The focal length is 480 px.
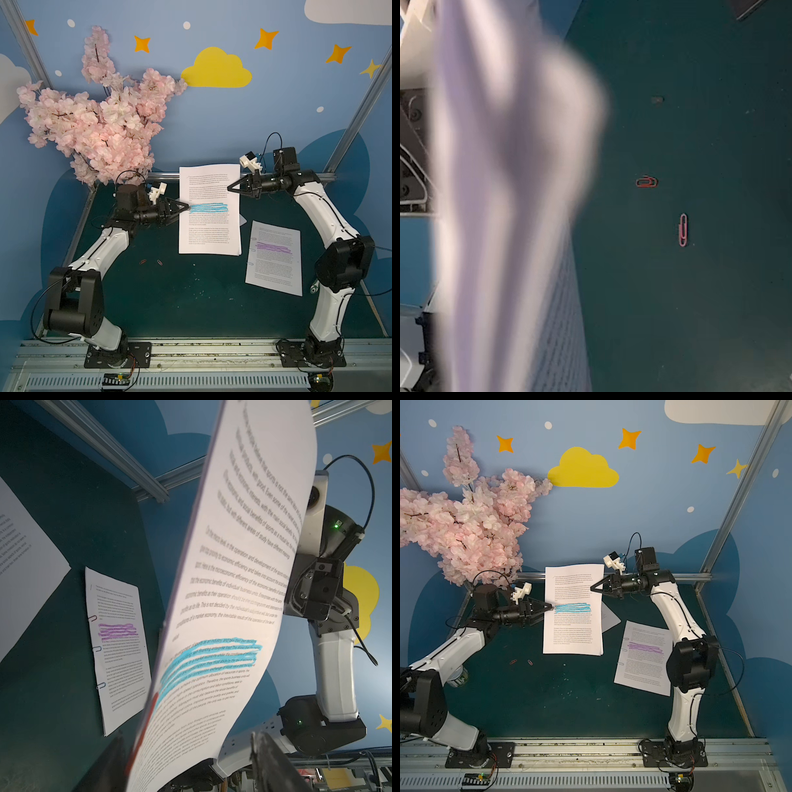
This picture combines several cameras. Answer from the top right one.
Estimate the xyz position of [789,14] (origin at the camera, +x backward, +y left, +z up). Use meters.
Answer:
(-0.462, -0.153, 0.146)

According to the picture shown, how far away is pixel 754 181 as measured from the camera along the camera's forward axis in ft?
1.51

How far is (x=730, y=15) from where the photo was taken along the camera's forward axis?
50.7 cm

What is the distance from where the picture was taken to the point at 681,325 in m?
0.49

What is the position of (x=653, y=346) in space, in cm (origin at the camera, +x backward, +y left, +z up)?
(-51.5, -4.6, -13.1)

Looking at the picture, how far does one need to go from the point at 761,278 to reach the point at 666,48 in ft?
0.82

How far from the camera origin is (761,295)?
1.445 ft

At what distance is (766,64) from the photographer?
0.47 meters

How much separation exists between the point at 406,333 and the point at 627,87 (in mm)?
395

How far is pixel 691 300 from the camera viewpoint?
489 mm

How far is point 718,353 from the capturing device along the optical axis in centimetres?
46.1

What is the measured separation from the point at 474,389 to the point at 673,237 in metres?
0.44

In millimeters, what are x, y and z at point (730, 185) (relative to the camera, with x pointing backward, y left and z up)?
(-477, -108, 11)

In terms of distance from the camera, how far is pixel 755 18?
1.593 ft

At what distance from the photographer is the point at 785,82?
0.46 metres
